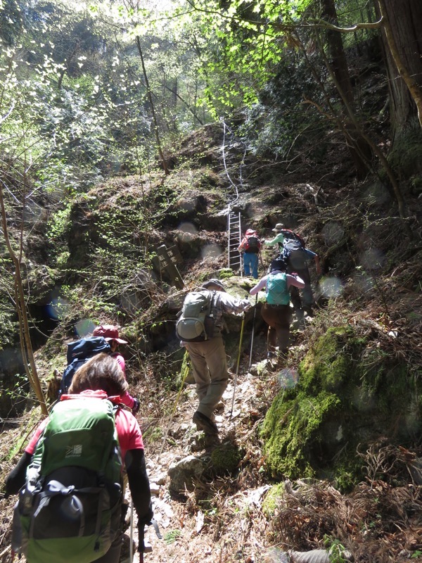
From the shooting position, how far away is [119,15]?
645cm

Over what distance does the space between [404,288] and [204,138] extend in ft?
49.3

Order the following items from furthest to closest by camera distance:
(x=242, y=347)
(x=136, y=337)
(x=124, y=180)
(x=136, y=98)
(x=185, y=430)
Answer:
1. (x=136, y=98)
2. (x=124, y=180)
3. (x=136, y=337)
4. (x=242, y=347)
5. (x=185, y=430)

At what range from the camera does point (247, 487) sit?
3.89 m

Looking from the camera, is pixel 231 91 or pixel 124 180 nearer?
pixel 231 91

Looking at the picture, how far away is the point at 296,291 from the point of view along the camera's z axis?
23.0 ft

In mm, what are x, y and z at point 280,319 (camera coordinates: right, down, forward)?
(1112, 609, 5430)

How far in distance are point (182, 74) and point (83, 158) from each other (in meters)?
16.6

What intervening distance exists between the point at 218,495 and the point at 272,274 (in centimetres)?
318

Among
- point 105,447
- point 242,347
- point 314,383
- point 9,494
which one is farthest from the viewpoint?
point 242,347

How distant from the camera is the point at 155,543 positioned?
3.81 metres

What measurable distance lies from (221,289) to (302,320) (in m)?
2.43

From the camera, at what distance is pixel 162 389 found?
7.78 metres

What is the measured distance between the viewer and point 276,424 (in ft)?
13.1

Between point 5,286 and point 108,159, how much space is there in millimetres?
12286

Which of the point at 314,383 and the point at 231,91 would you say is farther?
the point at 231,91

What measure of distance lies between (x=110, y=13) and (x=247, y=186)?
23.8 feet

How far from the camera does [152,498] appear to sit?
15.1 ft

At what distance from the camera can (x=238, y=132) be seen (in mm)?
16078

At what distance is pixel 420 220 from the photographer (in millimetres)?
6215

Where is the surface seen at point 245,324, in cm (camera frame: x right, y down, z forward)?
(76, 95, 750)

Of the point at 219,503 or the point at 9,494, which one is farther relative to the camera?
the point at 219,503

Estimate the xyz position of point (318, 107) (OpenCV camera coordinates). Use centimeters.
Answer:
(181, -294, 577)
